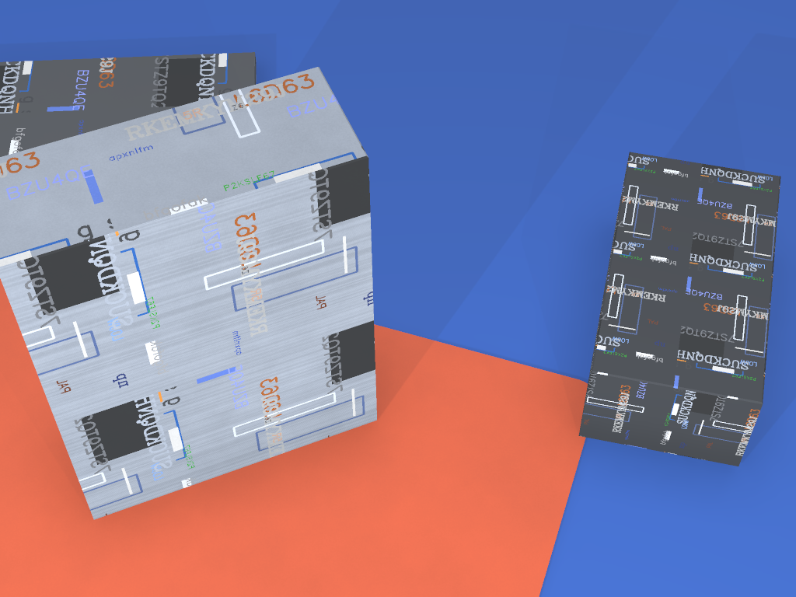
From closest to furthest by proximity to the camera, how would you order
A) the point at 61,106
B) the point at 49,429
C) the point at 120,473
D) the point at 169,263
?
the point at 169,263 < the point at 120,473 < the point at 49,429 < the point at 61,106

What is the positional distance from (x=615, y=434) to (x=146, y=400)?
0.862 ft

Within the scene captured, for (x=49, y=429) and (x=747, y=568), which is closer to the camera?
(x=747, y=568)

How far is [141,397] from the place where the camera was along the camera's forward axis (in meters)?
0.666

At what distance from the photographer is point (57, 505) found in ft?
2.426

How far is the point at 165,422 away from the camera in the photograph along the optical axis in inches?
27.17

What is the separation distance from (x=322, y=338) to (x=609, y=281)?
17.0 cm

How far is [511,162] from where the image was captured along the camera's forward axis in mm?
896

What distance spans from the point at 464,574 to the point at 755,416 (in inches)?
6.89

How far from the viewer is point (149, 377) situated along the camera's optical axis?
0.656 meters

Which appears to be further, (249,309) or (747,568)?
(747,568)

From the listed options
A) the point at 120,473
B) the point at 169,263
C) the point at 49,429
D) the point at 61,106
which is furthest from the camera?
the point at 61,106

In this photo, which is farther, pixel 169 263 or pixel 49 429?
pixel 49 429

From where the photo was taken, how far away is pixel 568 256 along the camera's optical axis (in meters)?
0.846

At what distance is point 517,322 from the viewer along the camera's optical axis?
32.11 inches

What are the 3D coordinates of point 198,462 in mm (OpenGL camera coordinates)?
(-108, -89, -731)

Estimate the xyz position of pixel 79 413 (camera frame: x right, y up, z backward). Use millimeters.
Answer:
(-155, -56, -656)

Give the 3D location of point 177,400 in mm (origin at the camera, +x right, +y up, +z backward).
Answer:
(-111, -52, -680)

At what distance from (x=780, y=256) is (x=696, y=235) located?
0.342ft

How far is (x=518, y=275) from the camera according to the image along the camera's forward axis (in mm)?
837

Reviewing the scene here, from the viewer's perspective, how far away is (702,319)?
733mm

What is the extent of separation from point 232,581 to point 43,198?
241mm

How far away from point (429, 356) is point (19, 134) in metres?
0.322
